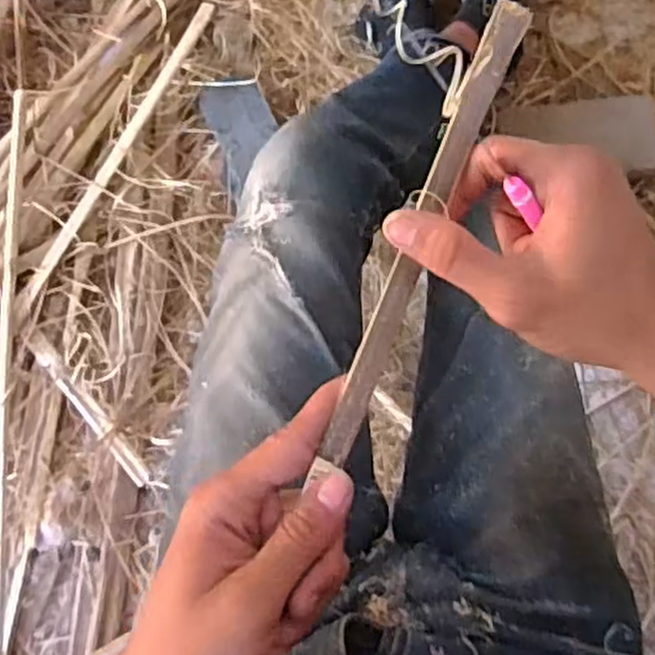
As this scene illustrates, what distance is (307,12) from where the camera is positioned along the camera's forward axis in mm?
1044

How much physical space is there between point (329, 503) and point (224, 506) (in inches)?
1.77

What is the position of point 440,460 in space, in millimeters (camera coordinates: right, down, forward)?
(98, 108, 622)

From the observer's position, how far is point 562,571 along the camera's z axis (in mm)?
531

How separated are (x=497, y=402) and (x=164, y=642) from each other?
36.7cm

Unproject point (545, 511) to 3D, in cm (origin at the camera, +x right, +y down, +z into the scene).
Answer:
(16.6, 13.5, 55.5)

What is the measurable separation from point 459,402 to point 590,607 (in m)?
0.187

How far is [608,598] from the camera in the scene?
534 millimetres

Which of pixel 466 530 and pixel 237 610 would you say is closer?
pixel 237 610

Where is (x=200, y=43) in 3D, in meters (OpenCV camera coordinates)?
(-0.172, -0.399, 1.020)

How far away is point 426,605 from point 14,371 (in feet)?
2.008

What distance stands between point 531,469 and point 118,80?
0.777 metres

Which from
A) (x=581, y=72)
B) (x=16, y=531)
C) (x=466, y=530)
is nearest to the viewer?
(x=466, y=530)

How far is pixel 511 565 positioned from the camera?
539mm

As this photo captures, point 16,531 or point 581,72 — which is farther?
point 581,72

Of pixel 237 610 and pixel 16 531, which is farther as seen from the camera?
pixel 16 531

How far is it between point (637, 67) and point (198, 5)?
63.8cm

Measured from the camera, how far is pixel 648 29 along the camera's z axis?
102.5cm

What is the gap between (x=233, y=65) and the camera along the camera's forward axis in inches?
40.87

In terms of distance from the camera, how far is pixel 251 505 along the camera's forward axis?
337 mm

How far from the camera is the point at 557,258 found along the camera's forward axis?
296 millimetres

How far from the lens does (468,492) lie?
1.921ft

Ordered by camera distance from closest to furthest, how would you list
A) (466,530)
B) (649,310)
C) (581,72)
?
(649,310) → (466,530) → (581,72)
